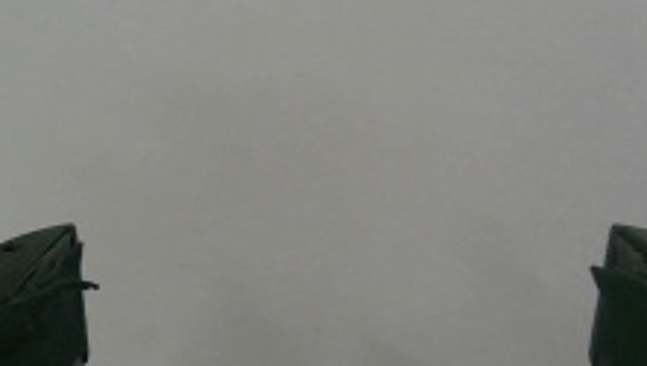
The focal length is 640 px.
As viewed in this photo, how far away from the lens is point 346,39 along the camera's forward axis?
183 millimetres

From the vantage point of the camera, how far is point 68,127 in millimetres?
152

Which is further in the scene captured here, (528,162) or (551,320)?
(528,162)

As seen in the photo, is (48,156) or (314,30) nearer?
(48,156)

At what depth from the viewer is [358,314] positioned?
0.134m

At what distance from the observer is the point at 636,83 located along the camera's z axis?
189 millimetres

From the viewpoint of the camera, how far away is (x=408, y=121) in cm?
16.8

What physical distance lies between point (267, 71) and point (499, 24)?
0.073 metres

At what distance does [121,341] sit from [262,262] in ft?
0.111

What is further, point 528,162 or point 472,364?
point 528,162

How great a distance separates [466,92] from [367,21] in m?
0.036

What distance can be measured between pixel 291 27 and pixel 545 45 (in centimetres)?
7.5

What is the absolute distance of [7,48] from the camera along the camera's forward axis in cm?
16.5

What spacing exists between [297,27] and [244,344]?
0.314 feet

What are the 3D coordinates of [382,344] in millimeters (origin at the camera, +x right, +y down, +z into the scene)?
(12, 33, 131)

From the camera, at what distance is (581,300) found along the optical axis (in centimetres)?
14.4

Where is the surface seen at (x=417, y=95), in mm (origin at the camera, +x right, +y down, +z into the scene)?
(25, -23, 174)

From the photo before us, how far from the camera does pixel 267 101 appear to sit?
166 millimetres

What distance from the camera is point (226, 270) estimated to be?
0.136 metres

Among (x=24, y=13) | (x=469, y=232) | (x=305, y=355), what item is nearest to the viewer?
(x=305, y=355)

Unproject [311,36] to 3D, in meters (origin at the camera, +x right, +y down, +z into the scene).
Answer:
(-0.004, -0.041, 0.182)

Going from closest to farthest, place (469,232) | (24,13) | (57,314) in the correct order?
1. (57,314)
2. (469,232)
3. (24,13)
